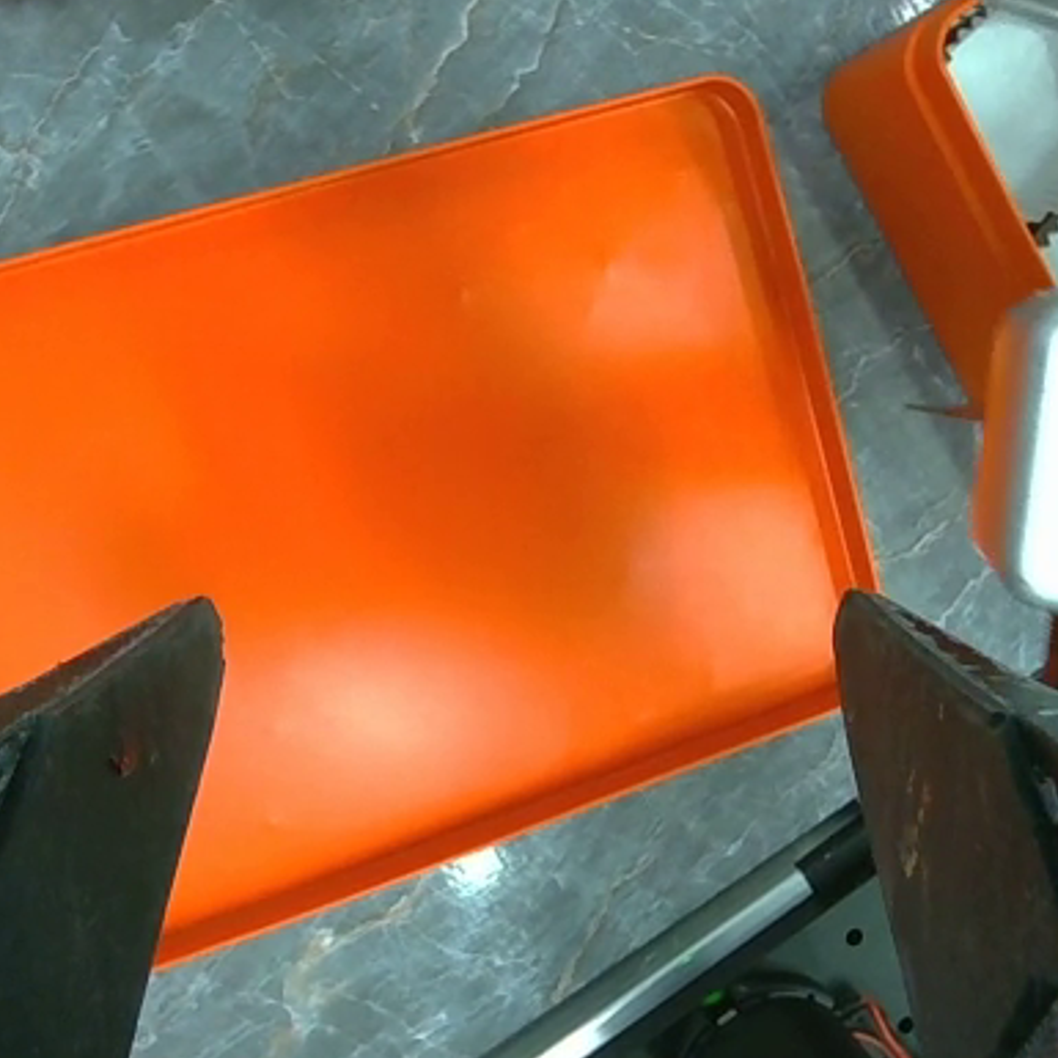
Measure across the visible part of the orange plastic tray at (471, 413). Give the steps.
Physical size ≈ 20.5 cm
Opposite edges: (175, 219), (360, 892)
Size in the image = √((360 - 175)² + (892 - 219)²) = 698 px
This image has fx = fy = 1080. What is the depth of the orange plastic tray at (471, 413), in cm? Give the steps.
Distance = focal length · physical size / size in the image = 1080 · 20.5 / 698 = 31.7 cm
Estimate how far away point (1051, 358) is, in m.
0.13
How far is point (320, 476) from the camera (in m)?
0.32
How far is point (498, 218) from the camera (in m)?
0.32
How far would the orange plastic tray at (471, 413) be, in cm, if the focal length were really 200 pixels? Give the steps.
Distance = focal length · physical size / size in the image = 200 · 20.5 / 698 = 5.9 cm
